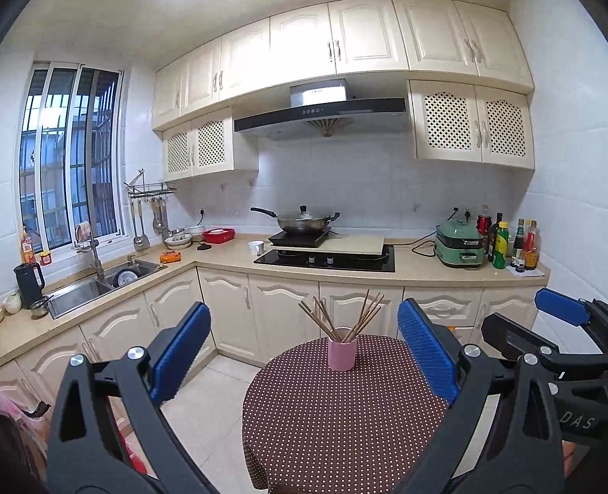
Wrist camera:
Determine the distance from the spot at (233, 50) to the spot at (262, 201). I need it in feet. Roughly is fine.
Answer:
4
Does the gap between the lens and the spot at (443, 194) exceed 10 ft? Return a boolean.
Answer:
False
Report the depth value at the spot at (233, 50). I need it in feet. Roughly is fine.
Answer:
3
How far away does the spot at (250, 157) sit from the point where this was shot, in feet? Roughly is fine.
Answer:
5
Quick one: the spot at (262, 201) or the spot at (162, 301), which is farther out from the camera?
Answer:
spot at (262, 201)
